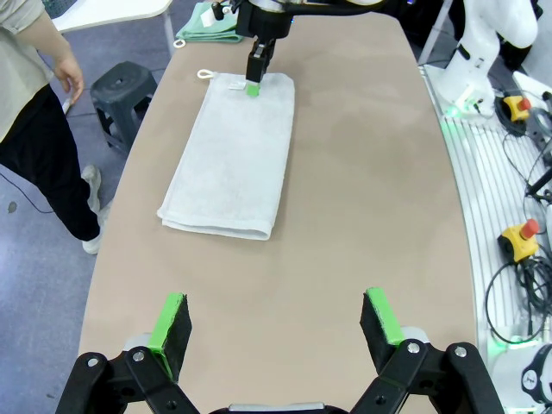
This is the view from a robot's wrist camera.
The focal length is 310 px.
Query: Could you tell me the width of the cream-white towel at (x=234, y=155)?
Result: 0.176 metres.
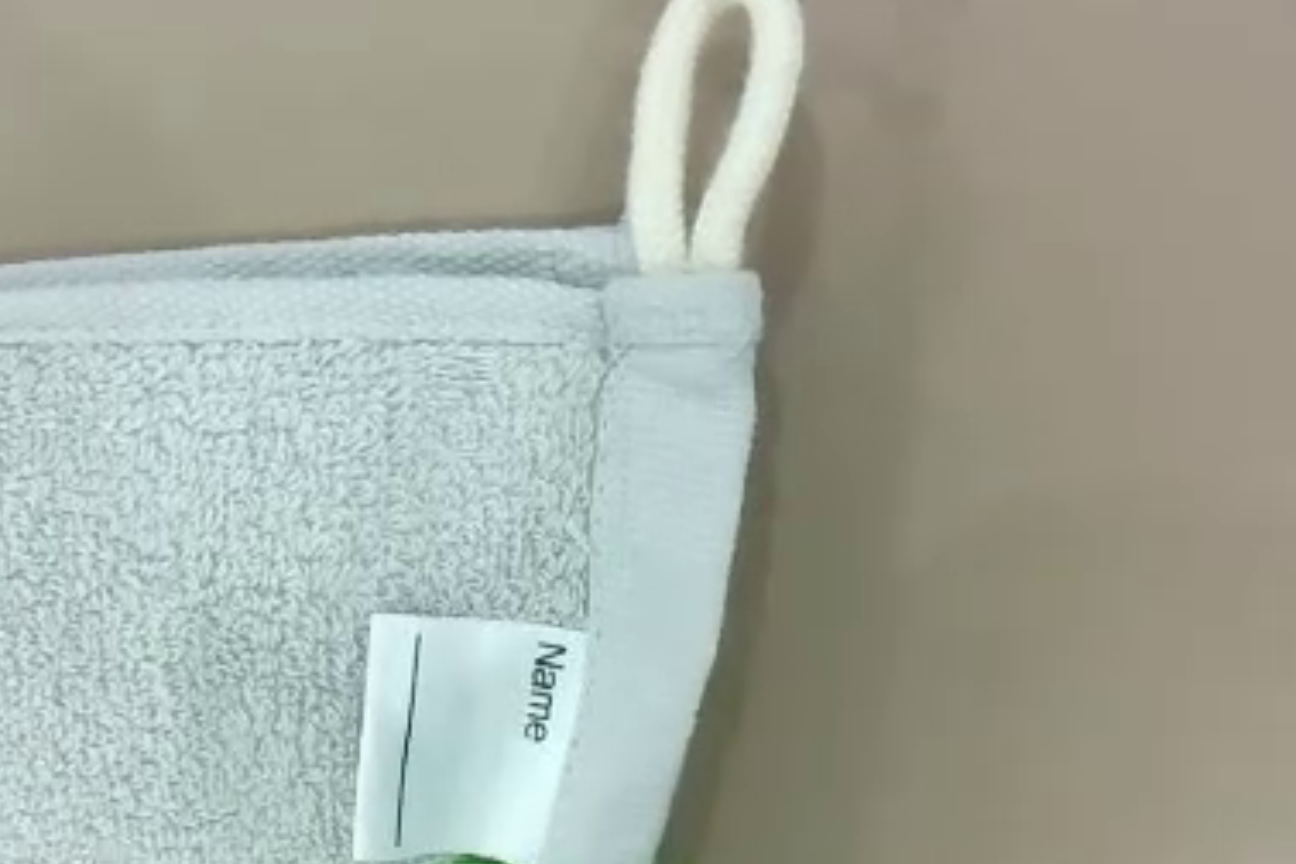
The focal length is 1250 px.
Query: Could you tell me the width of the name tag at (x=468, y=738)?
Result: 0.025 metres.
